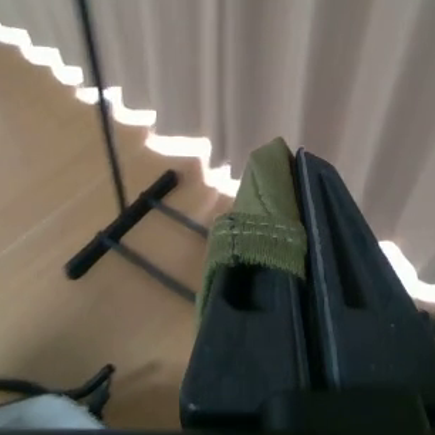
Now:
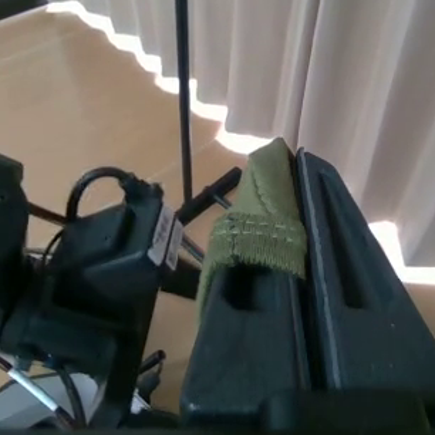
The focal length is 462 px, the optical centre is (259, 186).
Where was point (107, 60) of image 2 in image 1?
[24, 76]
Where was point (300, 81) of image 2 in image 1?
[220, 77]
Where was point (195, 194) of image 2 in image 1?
[130, 201]
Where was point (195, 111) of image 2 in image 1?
[118, 119]
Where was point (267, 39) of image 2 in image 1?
[182, 38]
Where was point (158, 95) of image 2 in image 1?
[80, 108]
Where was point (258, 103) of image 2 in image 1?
[183, 103]
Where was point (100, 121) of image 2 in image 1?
[23, 140]
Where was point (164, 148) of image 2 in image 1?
[94, 159]
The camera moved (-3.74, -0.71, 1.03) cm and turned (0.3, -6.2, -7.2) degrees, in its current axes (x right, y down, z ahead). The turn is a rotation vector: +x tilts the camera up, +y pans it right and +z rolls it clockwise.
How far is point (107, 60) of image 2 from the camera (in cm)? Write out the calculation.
Match in image 1: (24, 76)
Lens distortion: small
Corrected for the turn = (24, 76) rotated by (-0.3, 6.2, 7.2) degrees = (98, 59)
Parallax in x = 98 − 107 = -9 px, too small to triangulate
Depth ≈ 151.8 cm
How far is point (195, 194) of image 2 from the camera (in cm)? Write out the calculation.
Match in image 1: (130, 201)
Lens distortion: small
Corrected for the turn = (130, 201) rotated by (-0.3, 6.2, 7.2) degrees = (181, 190)
Parallax in x = 181 − 195 = -14 px
Pixels from centre = 181 − 259 = -78 px
Depth = (focal length × move right − pixels from centre × move ahead) ÷ parallax = (462 × (-3.74) − (-78) × 1.03) ÷ (-14) = (-1727.88 − (-80.34)) ÷ (-14) = -1647.54 ÷ (-14) = 117.7 cm
